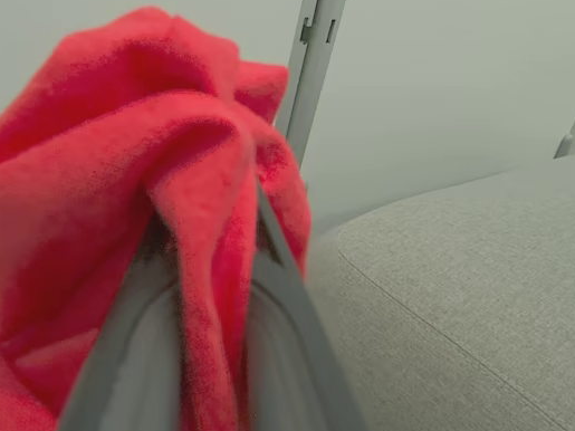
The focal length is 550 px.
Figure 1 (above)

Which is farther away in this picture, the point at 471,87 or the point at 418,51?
point at 471,87

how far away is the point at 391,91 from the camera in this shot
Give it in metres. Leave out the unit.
0.931

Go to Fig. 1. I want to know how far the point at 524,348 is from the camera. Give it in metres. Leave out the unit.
0.478

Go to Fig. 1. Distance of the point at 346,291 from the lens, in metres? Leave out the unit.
0.545

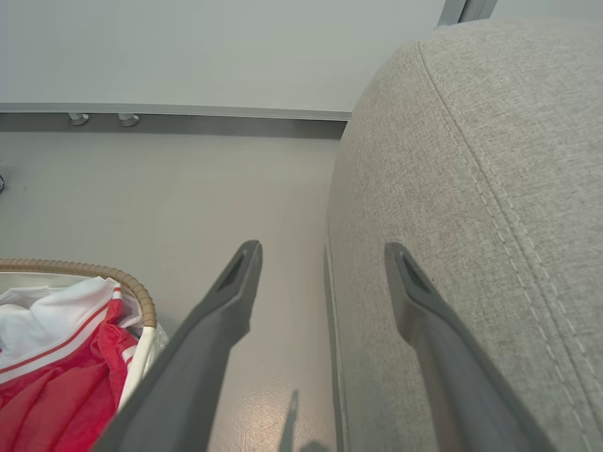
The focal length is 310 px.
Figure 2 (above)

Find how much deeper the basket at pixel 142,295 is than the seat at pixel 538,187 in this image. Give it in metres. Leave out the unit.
0.153

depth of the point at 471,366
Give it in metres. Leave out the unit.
0.063

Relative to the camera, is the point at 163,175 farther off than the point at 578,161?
Yes

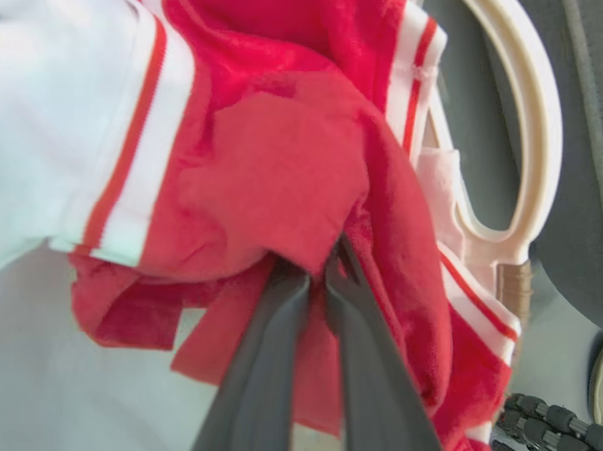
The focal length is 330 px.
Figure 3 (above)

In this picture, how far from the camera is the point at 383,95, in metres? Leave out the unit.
0.114

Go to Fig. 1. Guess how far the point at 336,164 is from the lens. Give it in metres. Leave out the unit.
0.940

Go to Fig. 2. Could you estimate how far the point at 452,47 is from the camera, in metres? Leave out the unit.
0.197

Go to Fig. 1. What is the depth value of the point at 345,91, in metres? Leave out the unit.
0.859

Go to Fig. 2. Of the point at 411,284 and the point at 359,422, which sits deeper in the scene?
point at 359,422

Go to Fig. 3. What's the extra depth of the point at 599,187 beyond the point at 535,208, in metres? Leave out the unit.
0.120

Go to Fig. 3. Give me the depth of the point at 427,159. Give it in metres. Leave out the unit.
0.127

